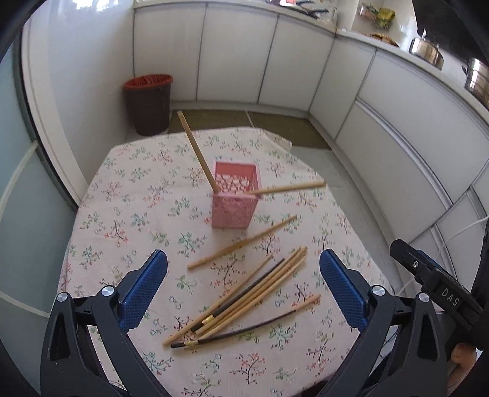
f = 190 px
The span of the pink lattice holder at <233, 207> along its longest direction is 0.12m.
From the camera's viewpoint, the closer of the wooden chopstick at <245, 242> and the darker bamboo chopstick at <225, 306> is the darker bamboo chopstick.
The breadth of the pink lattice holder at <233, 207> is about 0.07m.
